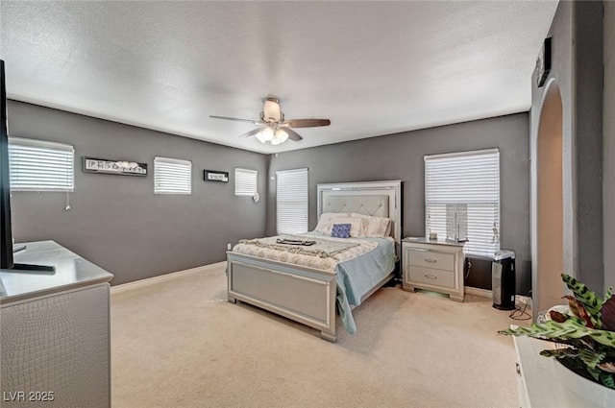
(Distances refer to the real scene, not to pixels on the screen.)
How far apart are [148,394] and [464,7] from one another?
342 cm

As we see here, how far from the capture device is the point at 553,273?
2.11 meters

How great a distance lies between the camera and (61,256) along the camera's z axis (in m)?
1.90

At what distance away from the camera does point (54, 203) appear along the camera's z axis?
334 cm

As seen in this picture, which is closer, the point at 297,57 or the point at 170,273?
the point at 297,57

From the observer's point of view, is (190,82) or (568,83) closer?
(568,83)

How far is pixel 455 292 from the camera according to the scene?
347cm

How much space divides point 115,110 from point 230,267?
2.64 m

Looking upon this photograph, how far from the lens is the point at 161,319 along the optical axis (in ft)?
9.65

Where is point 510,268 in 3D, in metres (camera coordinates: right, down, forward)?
(2.61, 0.83, 3.24)

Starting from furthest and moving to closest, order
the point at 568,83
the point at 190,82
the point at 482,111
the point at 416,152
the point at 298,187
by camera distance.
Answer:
the point at 298,187 → the point at 416,152 → the point at 482,111 → the point at 190,82 → the point at 568,83

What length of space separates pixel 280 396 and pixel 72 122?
14.1 ft

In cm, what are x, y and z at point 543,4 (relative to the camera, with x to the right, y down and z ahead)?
(150, -127, 160)

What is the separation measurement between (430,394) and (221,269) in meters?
4.12

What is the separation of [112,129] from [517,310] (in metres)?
6.17

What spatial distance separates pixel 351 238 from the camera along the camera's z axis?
13.4ft

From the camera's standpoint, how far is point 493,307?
3248 mm

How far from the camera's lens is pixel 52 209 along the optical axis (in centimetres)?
332

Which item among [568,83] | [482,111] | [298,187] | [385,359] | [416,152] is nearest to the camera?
[568,83]

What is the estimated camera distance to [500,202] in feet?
11.8

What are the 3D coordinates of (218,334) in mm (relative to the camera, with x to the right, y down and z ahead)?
(-924, 1358, 2615)

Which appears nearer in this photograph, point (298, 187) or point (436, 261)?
point (436, 261)

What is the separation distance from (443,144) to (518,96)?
1167 millimetres
